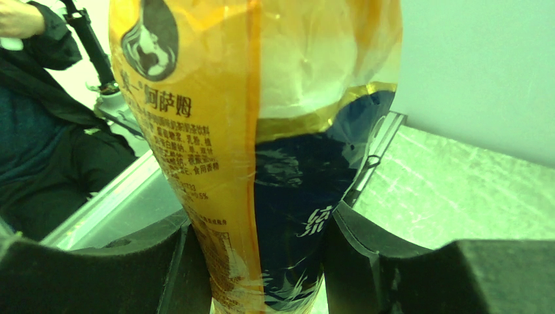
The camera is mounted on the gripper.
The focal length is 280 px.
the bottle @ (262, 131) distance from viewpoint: 56 mm.
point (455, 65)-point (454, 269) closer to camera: Point (454, 269).
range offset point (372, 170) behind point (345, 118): 609 mm.
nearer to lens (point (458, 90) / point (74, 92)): Point (458, 90).
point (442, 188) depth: 612 mm.
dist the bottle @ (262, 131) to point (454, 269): 39 mm.
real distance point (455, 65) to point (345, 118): 682 mm.
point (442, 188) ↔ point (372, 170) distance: 152 mm.
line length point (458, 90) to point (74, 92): 1207 mm.
